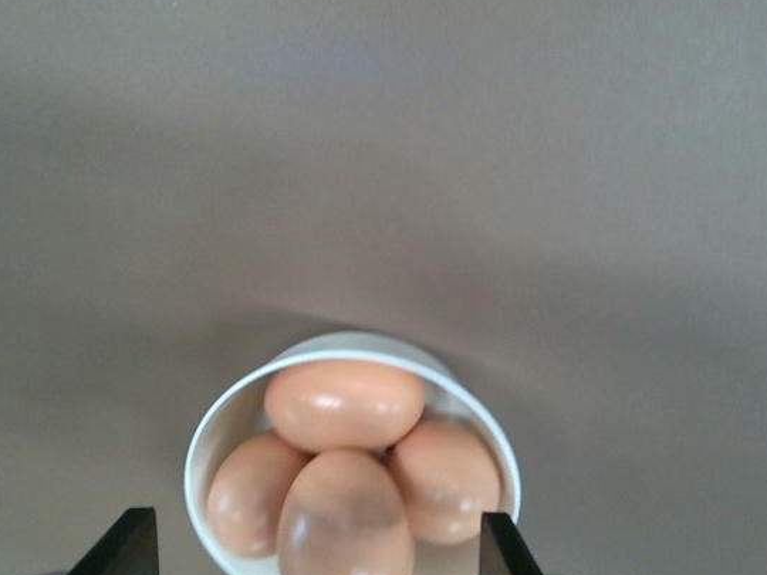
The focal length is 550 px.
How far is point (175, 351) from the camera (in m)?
0.231
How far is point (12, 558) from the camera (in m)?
0.280
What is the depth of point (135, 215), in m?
0.211
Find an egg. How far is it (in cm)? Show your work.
Position in the image: (345, 541)
Opposite edges: (279, 549), (414, 549)
Size in the image = 414 − 279 = 135 px
True size ≈ 4.6 cm
Depth = focal length × true size ÷ size in the image = 550 × 4.6 ÷ 135 = 18.7 cm
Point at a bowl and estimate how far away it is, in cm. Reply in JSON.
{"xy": [446, 570], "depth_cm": 20.9}
